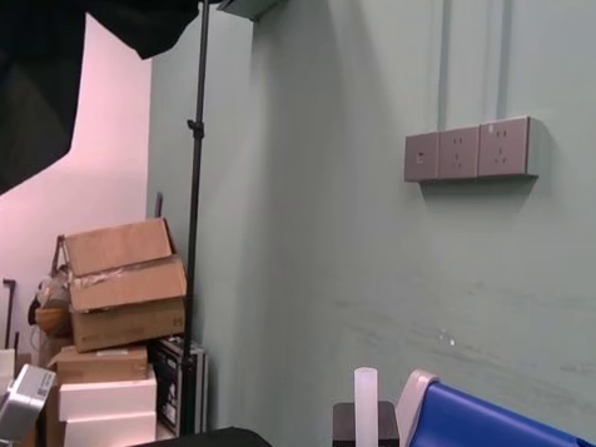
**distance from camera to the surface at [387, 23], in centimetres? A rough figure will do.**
104 centimetres.

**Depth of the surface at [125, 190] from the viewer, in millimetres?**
2602 millimetres.

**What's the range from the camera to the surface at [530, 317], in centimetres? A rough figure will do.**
72 centimetres.

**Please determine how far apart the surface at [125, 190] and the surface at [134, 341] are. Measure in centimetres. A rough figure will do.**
101 centimetres.

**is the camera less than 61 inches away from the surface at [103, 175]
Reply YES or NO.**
NO.

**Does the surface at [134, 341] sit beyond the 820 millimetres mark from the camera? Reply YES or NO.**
YES.

